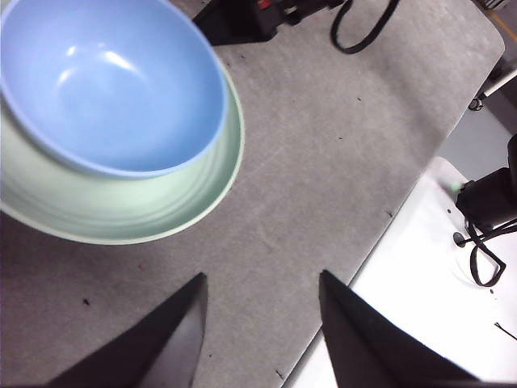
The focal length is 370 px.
Vertical direction of the green plate at x=69, y=204 from the blue bowl at x=114, y=82 in the frame: down
The blue bowl at x=114, y=82 is out of line with the gripper, and to fix that it must be moved in the image to the right.
For it to be horizontally centred in the picture, the green plate at x=69, y=204 would have to travel to the right.
